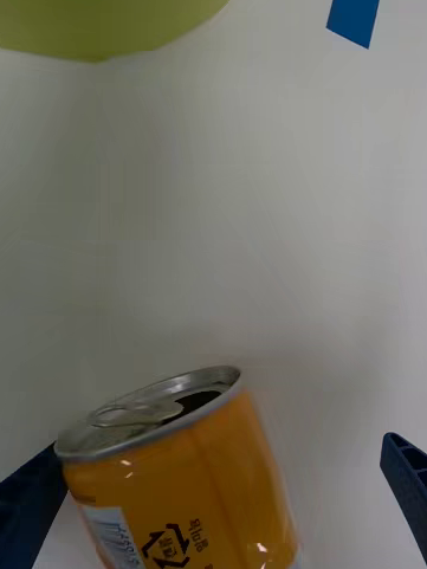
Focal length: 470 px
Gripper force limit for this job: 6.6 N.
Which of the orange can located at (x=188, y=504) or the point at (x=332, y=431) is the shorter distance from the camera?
The orange can located at (x=188, y=504).
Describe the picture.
An opened orange drink can is near dark gripper fingers over a pale surface, with a green object and a blue patch at the top edge.
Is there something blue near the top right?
Yes, there is a blue patch near the top right.
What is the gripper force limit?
6.6 N
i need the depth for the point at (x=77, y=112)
About 149 mm.
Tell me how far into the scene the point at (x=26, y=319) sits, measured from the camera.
About 140 mm.
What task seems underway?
Picking up a drink can
